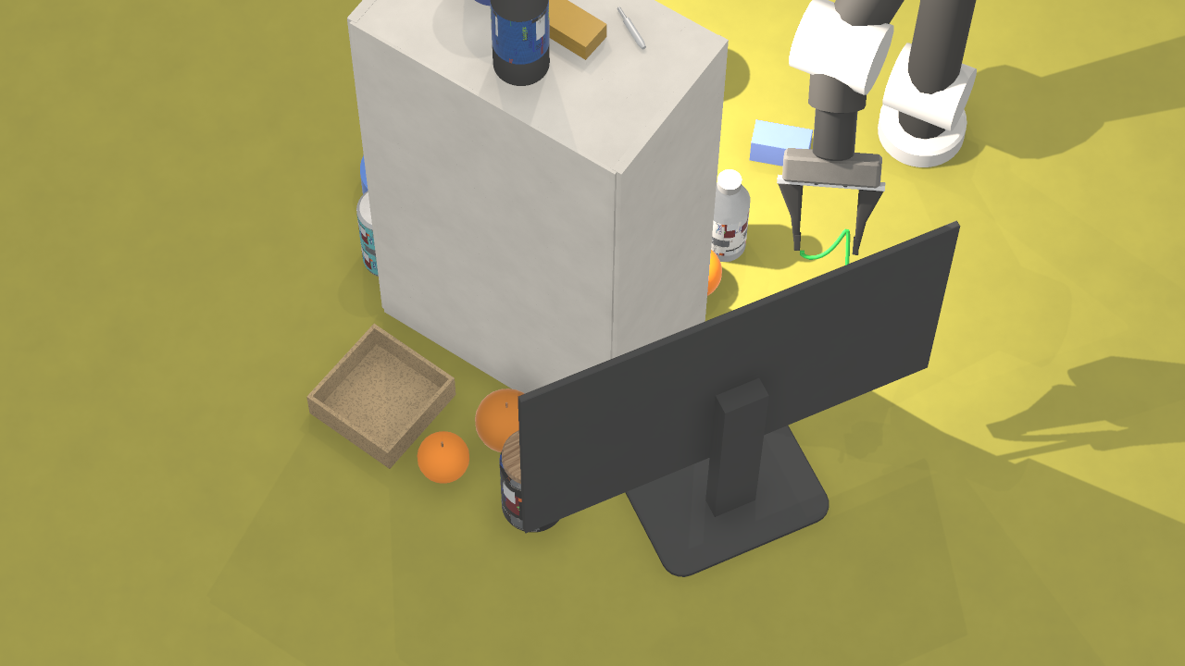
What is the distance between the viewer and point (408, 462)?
133.87 inches

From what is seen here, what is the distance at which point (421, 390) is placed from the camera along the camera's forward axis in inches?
135.66

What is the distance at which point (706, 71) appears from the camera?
2.944 metres

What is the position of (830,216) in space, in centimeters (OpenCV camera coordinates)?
(30.7, -14.9, 357.7)

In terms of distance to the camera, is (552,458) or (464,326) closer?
(552,458)

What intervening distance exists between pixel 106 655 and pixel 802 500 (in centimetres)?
84.9

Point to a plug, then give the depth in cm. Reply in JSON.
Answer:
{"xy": [632, 30], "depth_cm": 295.0}

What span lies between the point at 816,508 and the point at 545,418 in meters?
0.502

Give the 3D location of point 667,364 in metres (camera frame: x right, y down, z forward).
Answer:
(0.082, 0.035, 3.016)

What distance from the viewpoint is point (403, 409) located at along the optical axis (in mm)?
3433

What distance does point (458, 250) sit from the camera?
3.234m

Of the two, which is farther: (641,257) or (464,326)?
(464,326)

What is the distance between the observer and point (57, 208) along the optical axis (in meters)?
3.576

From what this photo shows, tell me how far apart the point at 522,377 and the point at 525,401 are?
466 mm

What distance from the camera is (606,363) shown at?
2.960m

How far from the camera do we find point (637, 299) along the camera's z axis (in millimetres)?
3162

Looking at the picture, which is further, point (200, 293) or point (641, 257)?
point (200, 293)

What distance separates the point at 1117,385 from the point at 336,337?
97.7 centimetres

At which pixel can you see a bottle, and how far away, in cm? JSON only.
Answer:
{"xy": [729, 216], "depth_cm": 344.9}
